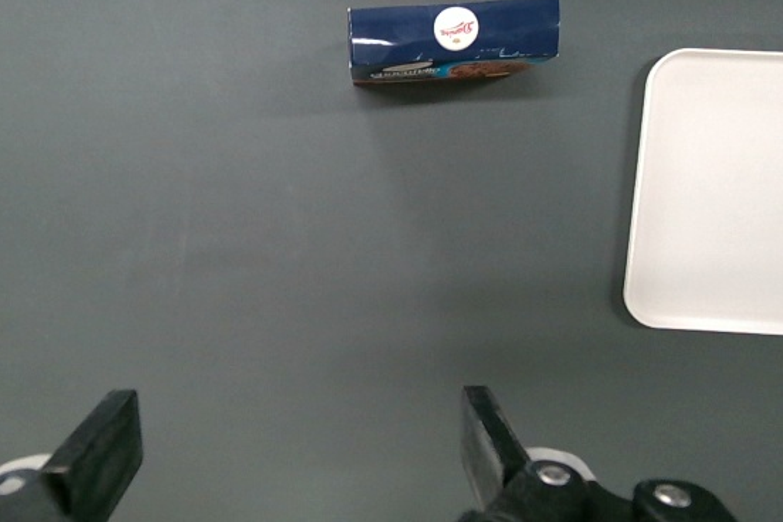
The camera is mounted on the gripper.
(1) How much does the wrist need to advance for the fingertips to be even with the box at 457,41?
Solution: 25.6 cm
(2) What's the planar correction from the current tool axis to the box at 457,41?
Solution: 10.1 cm to the right, 13.4 cm up
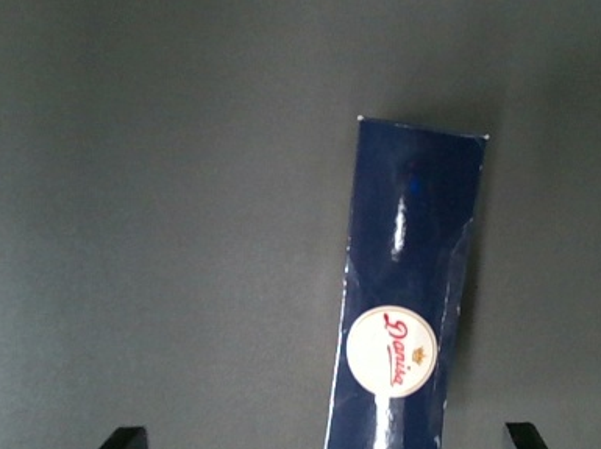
(3) How much does the wrist need to advance for the fingertips to be even with the cookie box at 401,334?
Solution: 3.4 cm
(4) What's the planar correction from the current tool axis to the cookie box at 401,334?
Solution: 2.4 cm to the right, 1.4 cm up
